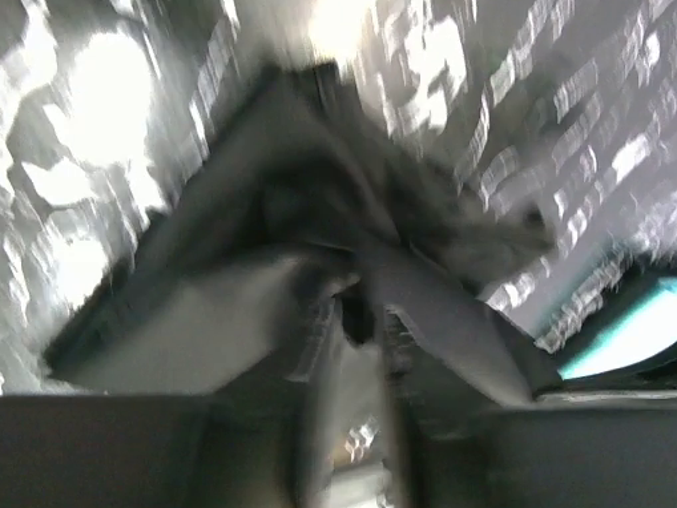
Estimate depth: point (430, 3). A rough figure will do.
Approx. 19 cm
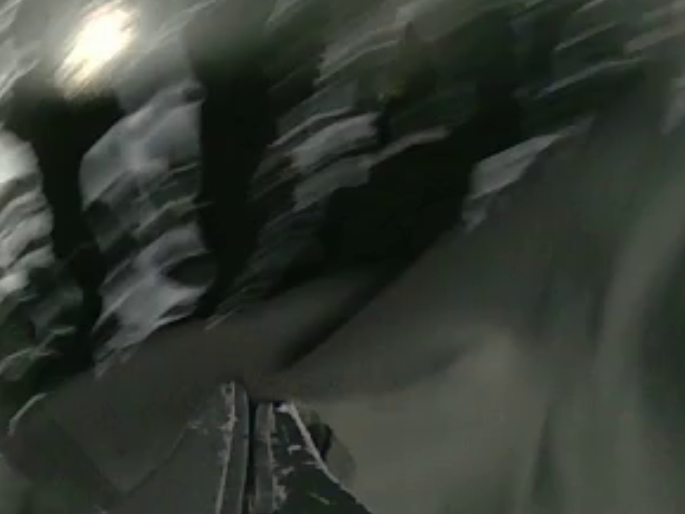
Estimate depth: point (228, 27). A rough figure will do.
Approx. 30 cm
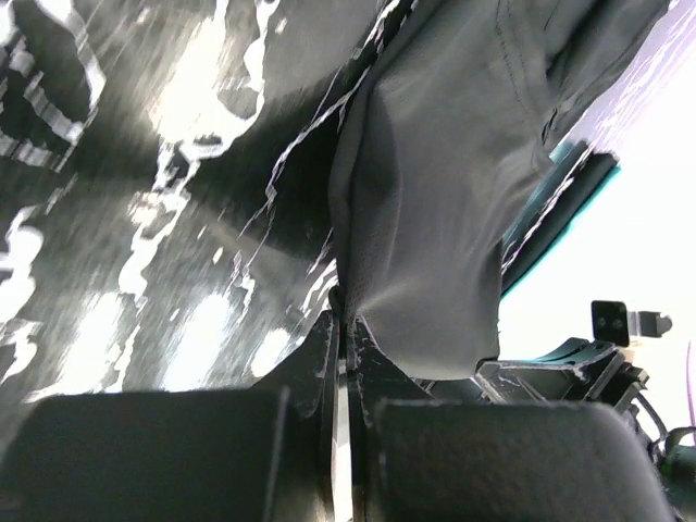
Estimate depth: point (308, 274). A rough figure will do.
Approx. 22 cm
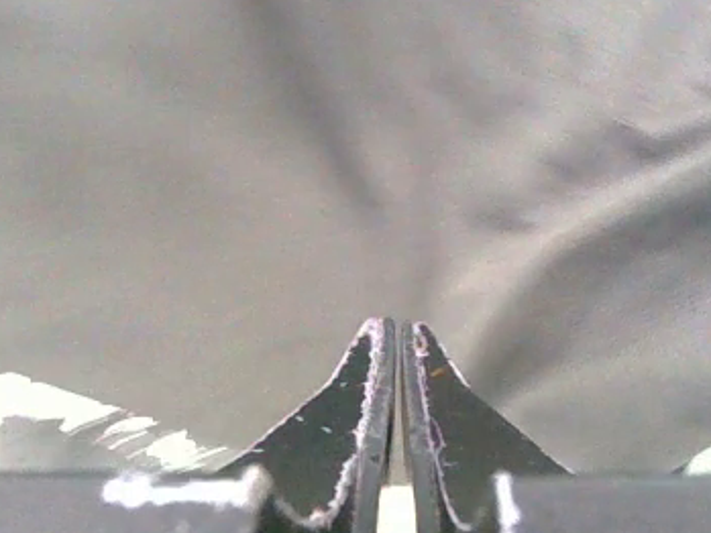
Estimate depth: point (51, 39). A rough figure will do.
Approx. 21 cm
